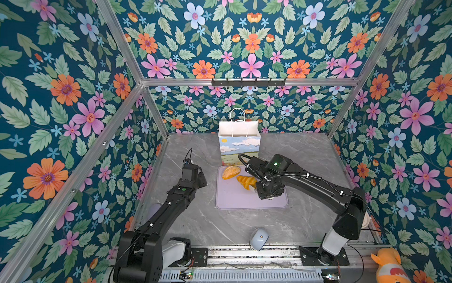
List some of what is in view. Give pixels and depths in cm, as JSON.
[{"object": "orange plush toy", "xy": [390, 269], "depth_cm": 66.1}, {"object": "grey computer mouse", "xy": [259, 237], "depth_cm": 72.6}, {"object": "aluminium base rail", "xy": [271, 256], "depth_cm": 77.1}, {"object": "black hook rail", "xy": [227, 83], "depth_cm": 93.9}]
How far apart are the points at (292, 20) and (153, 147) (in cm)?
104.2
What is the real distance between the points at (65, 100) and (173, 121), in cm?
64.1
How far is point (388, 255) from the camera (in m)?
0.718
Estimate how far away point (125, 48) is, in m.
0.807
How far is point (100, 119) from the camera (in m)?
0.711
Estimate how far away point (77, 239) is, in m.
0.615
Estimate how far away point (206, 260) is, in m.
0.751
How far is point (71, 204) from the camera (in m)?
0.590
